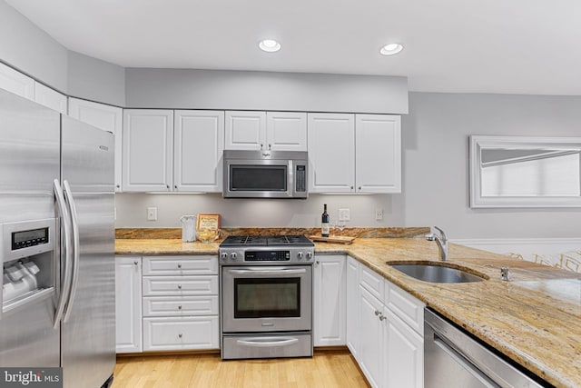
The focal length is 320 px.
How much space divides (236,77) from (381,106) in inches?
51.8

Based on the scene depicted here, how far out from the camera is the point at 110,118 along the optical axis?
105 inches

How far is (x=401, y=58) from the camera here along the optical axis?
256cm

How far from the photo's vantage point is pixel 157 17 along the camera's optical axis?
6.61ft

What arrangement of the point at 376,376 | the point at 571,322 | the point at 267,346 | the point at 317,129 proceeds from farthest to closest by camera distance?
the point at 317,129 → the point at 267,346 → the point at 376,376 → the point at 571,322

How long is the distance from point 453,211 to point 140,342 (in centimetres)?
308

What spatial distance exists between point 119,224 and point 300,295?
183 centimetres

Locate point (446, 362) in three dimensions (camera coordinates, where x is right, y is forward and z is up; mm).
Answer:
(568, 1173, -613)

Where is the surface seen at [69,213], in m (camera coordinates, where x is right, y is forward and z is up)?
(-1.03, 1.50, -0.09)

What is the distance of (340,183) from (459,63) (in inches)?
54.1

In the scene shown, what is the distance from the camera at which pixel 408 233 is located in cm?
321

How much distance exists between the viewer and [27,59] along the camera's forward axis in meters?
2.04

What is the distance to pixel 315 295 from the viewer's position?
99.8 inches

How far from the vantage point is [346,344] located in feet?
8.28

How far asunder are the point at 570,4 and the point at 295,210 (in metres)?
2.39

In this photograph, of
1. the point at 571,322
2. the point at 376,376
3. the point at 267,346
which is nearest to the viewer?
the point at 571,322

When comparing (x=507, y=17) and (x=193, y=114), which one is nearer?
(x=507, y=17)

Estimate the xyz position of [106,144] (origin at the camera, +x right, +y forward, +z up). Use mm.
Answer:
(-1115, 1950, 297)

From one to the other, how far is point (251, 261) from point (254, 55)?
1601 millimetres

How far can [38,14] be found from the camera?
1.98 meters

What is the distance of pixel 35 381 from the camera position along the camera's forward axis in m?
1.35

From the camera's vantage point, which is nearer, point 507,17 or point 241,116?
point 507,17
